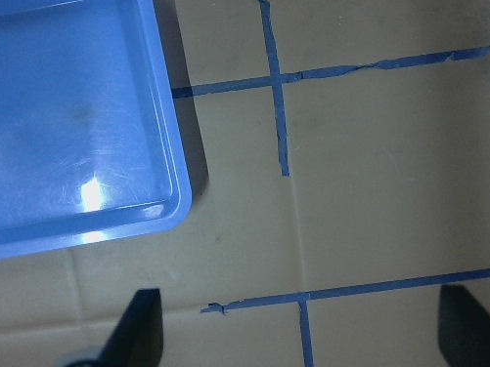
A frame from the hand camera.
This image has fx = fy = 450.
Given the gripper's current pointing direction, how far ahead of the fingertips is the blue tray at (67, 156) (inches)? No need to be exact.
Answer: 13 inches.
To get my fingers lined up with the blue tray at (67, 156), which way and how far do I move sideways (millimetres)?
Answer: 219 millimetres left.
